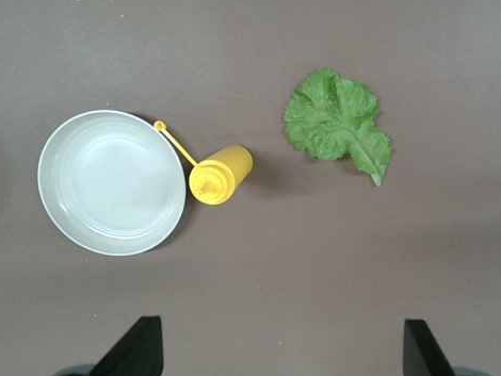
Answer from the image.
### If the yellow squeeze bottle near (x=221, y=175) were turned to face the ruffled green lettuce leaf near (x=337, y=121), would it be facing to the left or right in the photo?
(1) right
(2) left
1

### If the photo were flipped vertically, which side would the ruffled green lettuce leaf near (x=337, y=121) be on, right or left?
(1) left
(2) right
2

